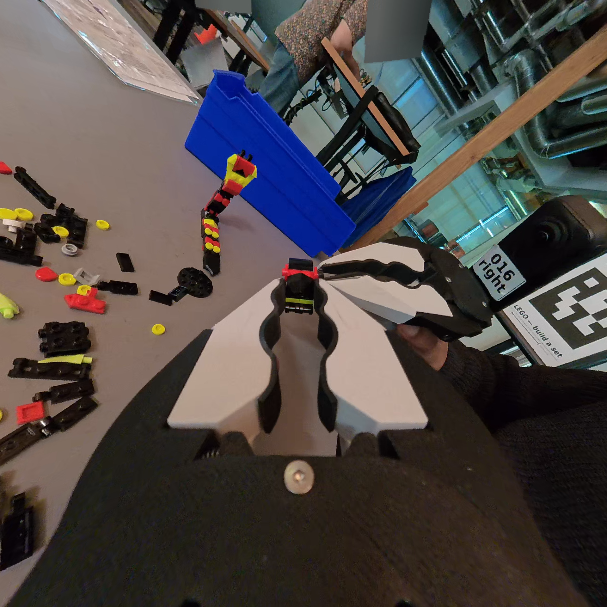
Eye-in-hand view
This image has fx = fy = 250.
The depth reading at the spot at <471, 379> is 32.0 centimeters.
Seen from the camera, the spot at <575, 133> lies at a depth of 274.5 centimeters.
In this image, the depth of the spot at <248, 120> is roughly 33.6 centimeters.
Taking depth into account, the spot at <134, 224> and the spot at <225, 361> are 20.4 centimeters apart.
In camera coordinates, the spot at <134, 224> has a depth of 22.0 centimeters.
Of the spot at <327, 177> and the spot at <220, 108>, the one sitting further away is the spot at <327, 177>.
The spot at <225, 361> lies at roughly 8.1 centimeters from the camera.
